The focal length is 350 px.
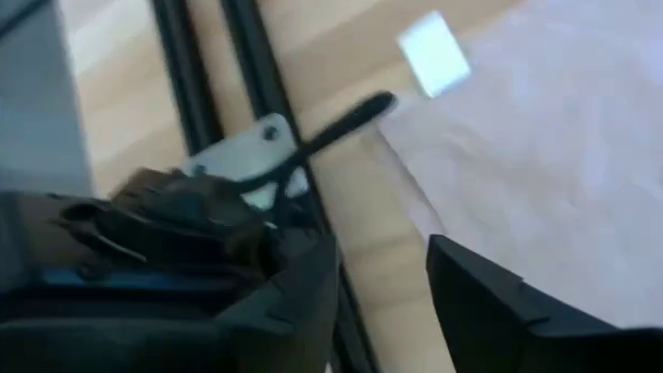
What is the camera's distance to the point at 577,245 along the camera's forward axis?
0.169 m

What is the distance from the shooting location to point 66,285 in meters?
0.073

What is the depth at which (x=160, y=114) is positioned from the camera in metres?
0.277

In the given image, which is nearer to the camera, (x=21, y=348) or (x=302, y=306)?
(x=21, y=348)

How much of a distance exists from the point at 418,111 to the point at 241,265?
14.3 centimetres

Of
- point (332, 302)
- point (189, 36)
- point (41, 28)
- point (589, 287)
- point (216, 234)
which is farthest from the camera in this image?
point (41, 28)

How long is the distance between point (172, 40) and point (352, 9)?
14.1 cm

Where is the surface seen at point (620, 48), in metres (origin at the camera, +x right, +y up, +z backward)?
(0.144, 0.069, -0.171)

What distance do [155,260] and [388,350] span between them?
15.4cm

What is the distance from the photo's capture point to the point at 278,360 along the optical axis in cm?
5.0

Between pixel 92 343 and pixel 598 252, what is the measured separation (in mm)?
202

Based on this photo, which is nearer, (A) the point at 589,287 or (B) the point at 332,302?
(B) the point at 332,302

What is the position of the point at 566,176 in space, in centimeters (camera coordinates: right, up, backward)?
(11.9, 0.5, -17.4)

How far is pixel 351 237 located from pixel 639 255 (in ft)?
0.468

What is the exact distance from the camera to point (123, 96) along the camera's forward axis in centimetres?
29.3

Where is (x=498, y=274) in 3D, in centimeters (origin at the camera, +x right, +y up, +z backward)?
(3.6, -1.9, -7.5)

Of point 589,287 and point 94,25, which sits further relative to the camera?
point 94,25

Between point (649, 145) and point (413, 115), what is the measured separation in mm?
114

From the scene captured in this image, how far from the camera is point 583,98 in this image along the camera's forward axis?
0.574 feet

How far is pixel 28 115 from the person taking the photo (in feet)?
5.264

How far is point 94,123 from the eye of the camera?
1.010 feet

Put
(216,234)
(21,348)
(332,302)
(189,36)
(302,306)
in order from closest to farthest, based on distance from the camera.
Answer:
(21,348) < (302,306) < (332,302) < (216,234) < (189,36)

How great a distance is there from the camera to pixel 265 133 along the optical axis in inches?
8.65
